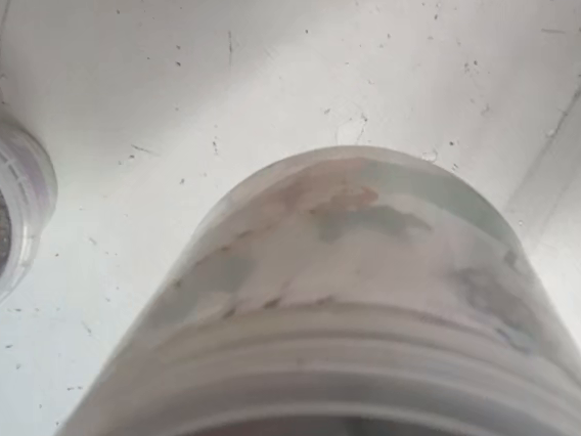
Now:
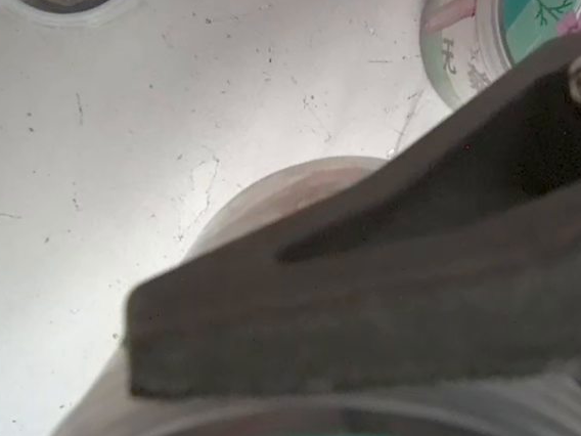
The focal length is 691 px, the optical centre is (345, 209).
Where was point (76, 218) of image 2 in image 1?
[214, 162]
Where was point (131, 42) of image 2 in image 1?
out of view
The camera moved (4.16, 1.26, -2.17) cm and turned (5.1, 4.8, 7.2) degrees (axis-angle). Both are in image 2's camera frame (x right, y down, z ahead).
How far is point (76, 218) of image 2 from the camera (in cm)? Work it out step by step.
Match in image 1: (214, 162)
Lens distortion: small
With the camera's turn undone = (214, 162) rotated by (-5.1, -4.8, -7.2) degrees = (152, 244)
Disparity in x = 152 - 76 = 76 px
Pixels from centre = 152 - 345 = -193 px
Depth = (focal length · move right - pixels from centre · move ahead) / disparity = (691 · 4.16 - (-193) · (-2.17)) / 76 = (2874.56 - 418.81) / 76 = 2455.75 / 76 = 32.3 cm
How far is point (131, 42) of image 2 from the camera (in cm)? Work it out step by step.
Match in image 1: out of view, so can't triangulate
Depth ≈ 31.7 cm
